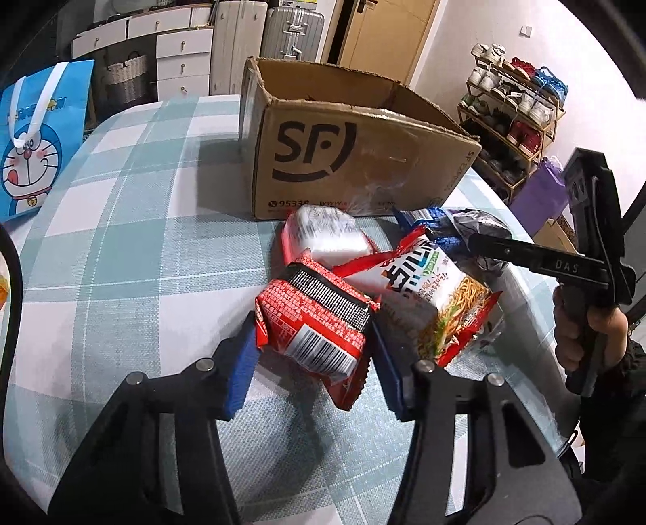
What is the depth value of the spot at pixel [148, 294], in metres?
0.184
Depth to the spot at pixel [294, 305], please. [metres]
0.114
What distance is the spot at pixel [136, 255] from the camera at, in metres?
0.203
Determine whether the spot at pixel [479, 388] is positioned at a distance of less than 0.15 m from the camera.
yes
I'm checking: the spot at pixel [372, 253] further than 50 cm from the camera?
no
